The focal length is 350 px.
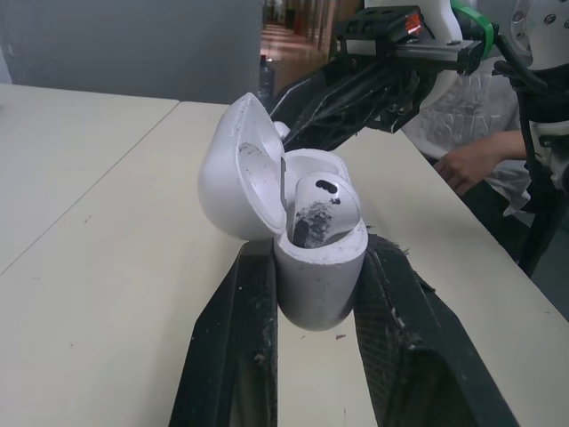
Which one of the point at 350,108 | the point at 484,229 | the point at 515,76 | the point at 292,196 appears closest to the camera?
the point at 292,196

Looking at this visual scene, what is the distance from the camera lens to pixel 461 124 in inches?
34.48

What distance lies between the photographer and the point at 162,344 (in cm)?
20.5

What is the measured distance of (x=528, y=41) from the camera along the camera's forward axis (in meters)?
0.221

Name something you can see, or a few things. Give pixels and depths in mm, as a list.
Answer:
- case (319, 276): 72 mm
- lid (238, 173): 71 mm

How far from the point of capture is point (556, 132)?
25.7 cm

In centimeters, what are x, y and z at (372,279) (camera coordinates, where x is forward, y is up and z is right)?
(7.0, -1.3, 1.8)

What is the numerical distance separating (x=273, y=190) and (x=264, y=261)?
16 millimetres

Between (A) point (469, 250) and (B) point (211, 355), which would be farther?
(A) point (469, 250)

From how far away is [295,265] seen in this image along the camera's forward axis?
7.2cm

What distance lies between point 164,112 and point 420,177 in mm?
434

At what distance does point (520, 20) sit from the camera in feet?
0.702

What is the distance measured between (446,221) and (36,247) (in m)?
0.373

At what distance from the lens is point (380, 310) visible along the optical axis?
6.7 centimetres

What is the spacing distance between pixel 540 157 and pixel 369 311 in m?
0.302

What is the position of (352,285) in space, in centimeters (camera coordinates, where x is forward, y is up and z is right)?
(7.6, -1.5, 1.5)

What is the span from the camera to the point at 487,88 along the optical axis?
809 mm

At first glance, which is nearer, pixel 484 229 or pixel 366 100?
pixel 366 100
